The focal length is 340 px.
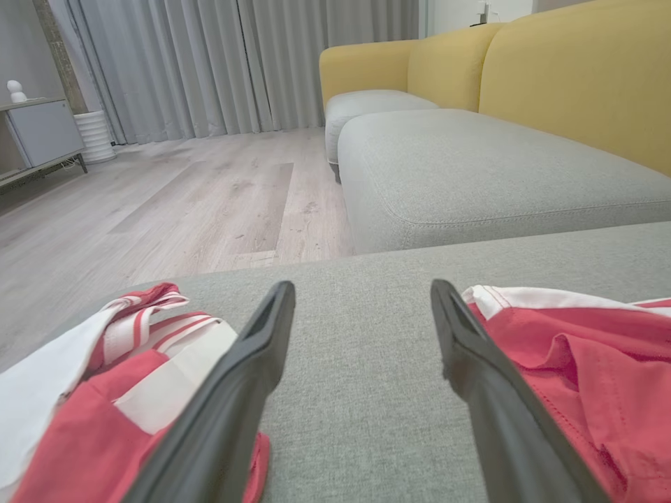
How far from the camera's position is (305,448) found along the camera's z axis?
167mm

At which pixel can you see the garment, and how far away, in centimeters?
(649, 370), 15.4 centimeters

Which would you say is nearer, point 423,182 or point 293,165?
point 423,182

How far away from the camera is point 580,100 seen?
0.839 m

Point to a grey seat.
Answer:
(488, 175)

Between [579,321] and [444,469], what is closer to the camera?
[444,469]

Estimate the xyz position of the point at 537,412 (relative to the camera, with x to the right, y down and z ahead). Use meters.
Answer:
(0.039, 0.032, 0.062)

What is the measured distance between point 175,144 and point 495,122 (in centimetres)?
299.9

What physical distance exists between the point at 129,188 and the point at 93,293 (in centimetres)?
118.7

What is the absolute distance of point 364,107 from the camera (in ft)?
5.625

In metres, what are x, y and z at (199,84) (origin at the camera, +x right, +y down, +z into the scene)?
(-1.253, -1.552, 3.287)

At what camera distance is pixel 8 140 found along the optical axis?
6.404 feet

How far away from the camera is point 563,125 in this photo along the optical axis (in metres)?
0.905

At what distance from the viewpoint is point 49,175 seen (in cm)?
259.3

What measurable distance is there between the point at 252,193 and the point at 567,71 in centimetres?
138.2

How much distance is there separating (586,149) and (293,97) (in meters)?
3.119

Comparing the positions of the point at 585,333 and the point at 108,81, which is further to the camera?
the point at 108,81

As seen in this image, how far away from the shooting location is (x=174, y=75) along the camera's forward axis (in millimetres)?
3246

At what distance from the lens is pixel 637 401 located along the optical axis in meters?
0.145
